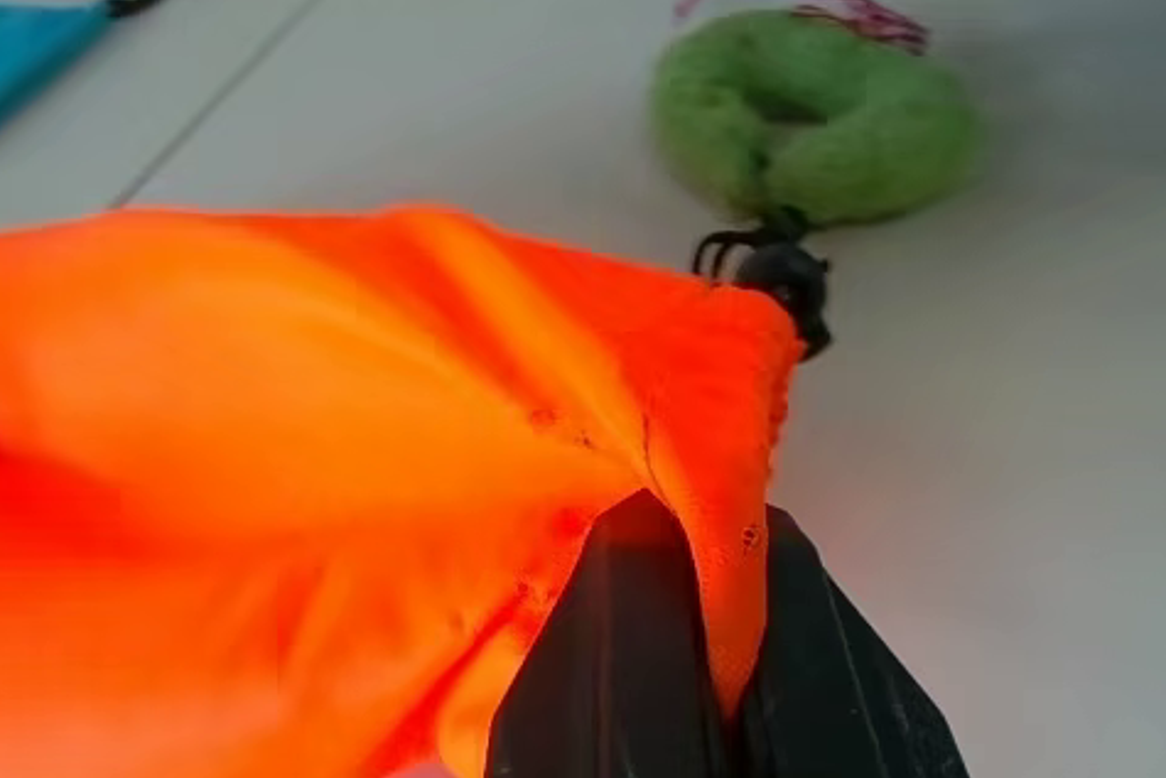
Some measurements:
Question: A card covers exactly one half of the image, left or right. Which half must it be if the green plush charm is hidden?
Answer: right

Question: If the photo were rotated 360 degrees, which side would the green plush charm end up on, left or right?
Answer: right

